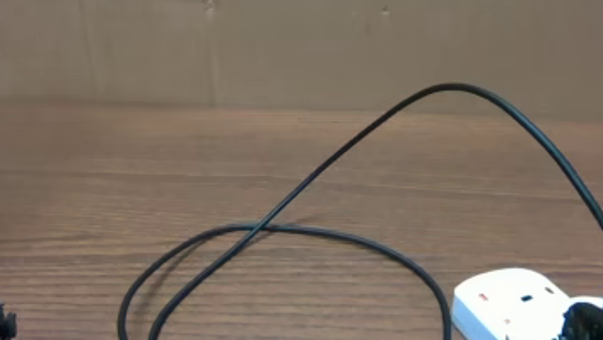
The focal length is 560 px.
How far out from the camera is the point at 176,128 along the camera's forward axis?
0.603 m

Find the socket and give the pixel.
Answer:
(521, 323)

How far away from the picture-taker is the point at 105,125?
0.610 metres

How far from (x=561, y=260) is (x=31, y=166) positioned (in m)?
0.471

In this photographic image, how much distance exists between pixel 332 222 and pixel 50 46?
423 millimetres

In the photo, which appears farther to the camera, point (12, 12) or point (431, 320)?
point (12, 12)

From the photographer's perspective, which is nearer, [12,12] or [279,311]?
[279,311]

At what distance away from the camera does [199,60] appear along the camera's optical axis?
24.78 inches

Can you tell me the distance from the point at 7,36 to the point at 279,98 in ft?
1.095

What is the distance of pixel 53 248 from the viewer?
421 millimetres

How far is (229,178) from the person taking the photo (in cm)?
50.9

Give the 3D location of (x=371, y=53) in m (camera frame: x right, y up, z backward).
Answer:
(0.077, 0.128, -0.602)

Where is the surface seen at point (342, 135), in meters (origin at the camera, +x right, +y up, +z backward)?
(0.043, 0.036, -0.579)

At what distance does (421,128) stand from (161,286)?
32.9cm

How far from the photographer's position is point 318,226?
1.453 ft

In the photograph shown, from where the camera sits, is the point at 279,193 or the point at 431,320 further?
the point at 279,193

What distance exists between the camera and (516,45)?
0.581 metres

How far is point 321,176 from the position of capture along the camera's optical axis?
0.510 meters
